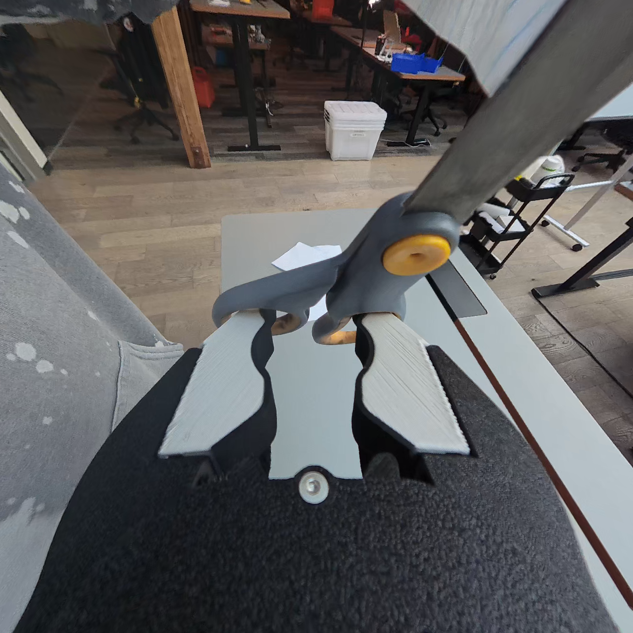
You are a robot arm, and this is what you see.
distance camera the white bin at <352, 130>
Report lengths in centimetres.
I'd say 264.1 centimetres.
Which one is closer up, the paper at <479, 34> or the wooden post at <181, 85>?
The paper is closest.
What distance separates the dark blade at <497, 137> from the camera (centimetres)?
About 5.8 centimetres.
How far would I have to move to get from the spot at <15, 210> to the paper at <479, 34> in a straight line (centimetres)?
Just about 24.6 centimetres.
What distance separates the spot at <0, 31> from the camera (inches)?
98.0 inches or so.
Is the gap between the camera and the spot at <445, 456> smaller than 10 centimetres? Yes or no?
Yes.
